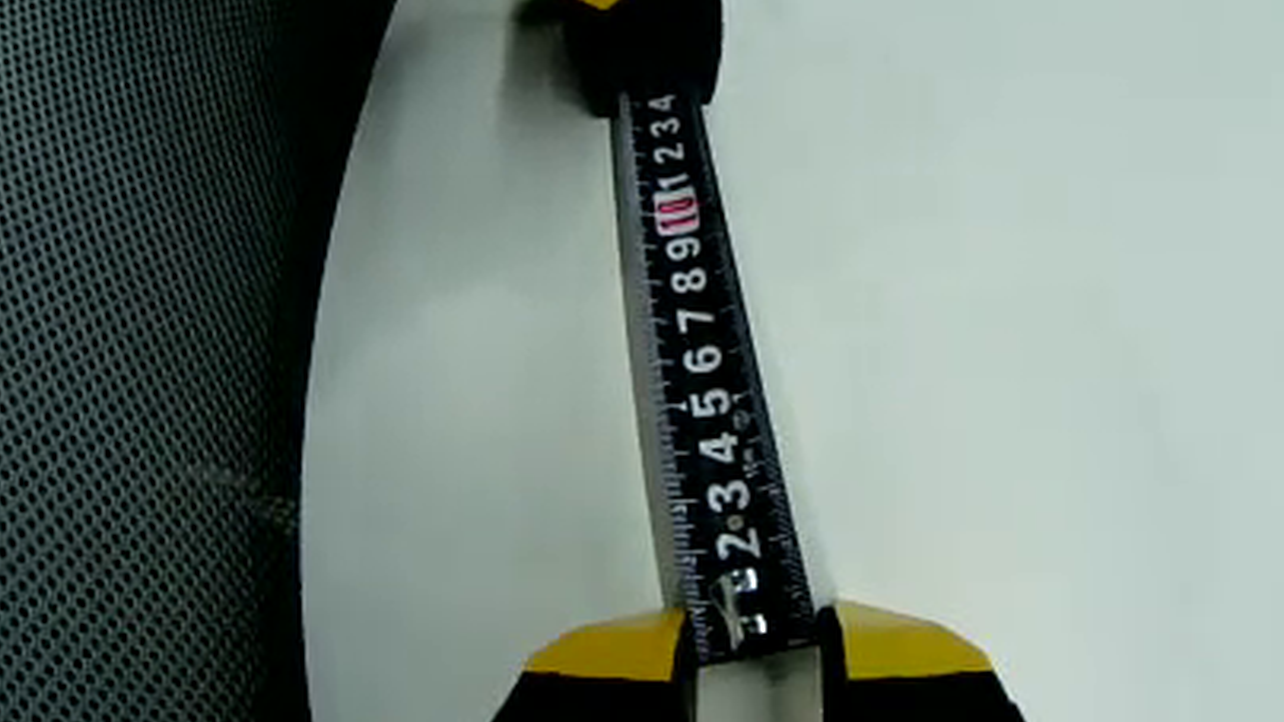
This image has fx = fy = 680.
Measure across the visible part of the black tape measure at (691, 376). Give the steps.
Physical span ≈ 2.5 cm
Endpoints: (639, 389), (753, 363)
Span in pixels = √((753 - 639)² + (389 - 363)²) = 117 px
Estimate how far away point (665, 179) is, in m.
0.169
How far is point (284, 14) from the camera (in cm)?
19.1
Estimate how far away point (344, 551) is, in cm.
13.2
